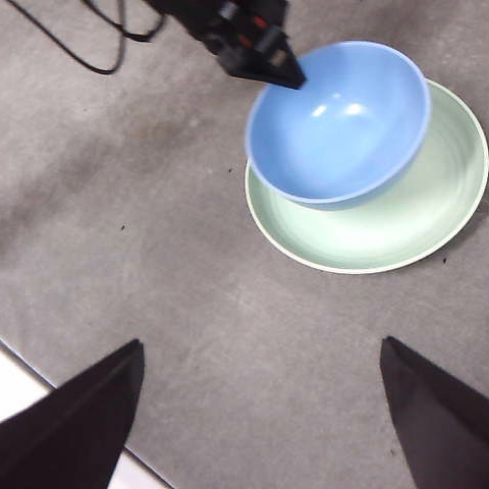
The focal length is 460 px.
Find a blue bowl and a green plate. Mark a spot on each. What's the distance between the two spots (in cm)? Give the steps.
Blue bowl: pixel (325, 142), depth ≈ 41.0 cm
Green plate: pixel (411, 218), depth ≈ 38.2 cm
Difference across the image ≈ 9.7 cm
Depth difference = 41.0 - 38.2 = 2.8 cm
Distance = sqrt(difference across the image^2 + depth difference^2) = sqrt(9.7^2 + 2.8^2) = 10.1 cm
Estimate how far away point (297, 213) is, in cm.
41.1
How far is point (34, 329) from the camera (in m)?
0.440
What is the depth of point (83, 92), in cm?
56.6
